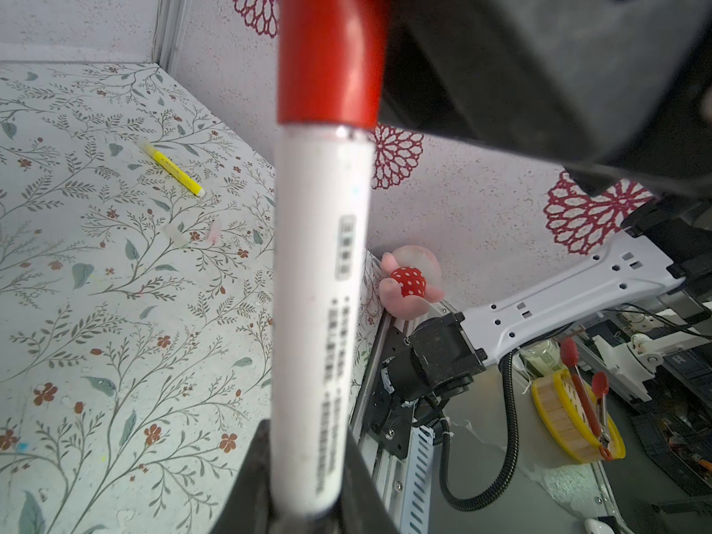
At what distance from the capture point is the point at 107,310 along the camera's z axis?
0.28 m

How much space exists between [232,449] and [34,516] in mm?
153

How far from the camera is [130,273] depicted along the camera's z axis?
32.1 cm

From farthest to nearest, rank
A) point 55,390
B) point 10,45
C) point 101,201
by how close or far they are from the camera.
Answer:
point 10,45 → point 101,201 → point 55,390

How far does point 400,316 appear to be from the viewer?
0.58m

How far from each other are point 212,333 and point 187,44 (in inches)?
25.87

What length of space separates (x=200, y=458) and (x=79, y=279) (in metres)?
0.22

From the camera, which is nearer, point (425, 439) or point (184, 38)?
point (425, 439)

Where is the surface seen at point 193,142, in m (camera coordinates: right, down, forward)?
(-0.315, -0.226, 0.531)

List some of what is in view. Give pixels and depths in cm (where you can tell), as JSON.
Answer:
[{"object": "pinkish cap", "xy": [214, 230], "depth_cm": 44.0}, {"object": "white pen", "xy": [320, 301]}, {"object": "strawberry toy", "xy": [410, 281], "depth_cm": 58.6}, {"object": "red pen cap", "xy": [329, 60], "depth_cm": 3.8}, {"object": "clear cap", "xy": [175, 235]}]

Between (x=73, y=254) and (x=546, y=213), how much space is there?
0.75 meters

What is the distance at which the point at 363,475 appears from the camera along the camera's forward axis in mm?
65

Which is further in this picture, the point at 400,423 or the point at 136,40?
the point at 136,40

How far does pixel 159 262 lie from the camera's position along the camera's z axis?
353 millimetres

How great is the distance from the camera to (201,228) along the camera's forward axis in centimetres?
42.7

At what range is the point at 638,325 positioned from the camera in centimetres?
111.1

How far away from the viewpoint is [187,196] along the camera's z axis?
1.457 feet

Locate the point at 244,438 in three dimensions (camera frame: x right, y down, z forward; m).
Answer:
(-0.121, 0.172, 0.307)
